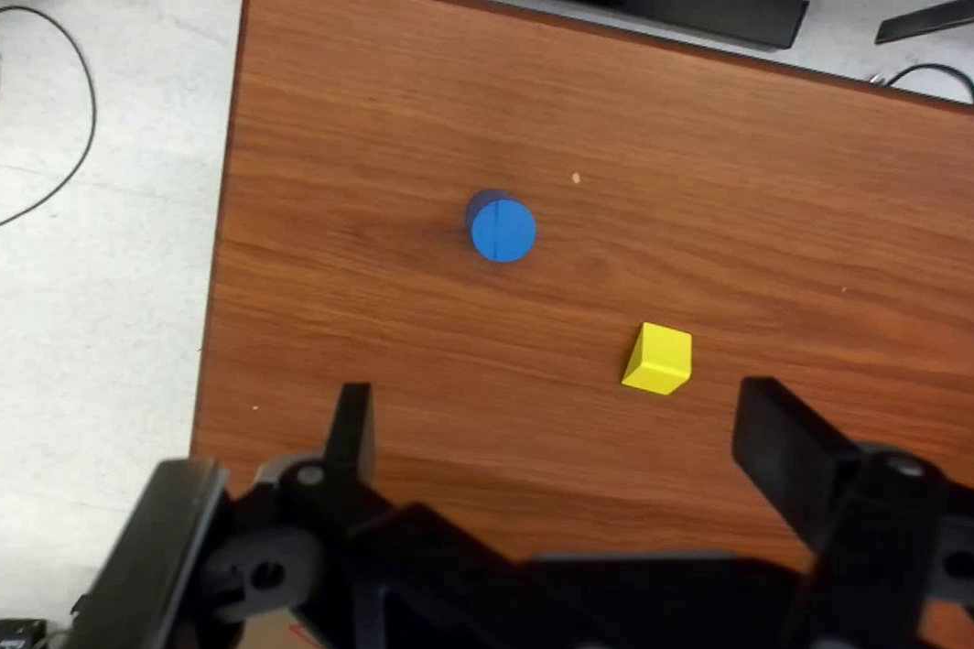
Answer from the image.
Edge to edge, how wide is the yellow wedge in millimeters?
35 mm
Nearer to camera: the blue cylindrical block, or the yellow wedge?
the blue cylindrical block
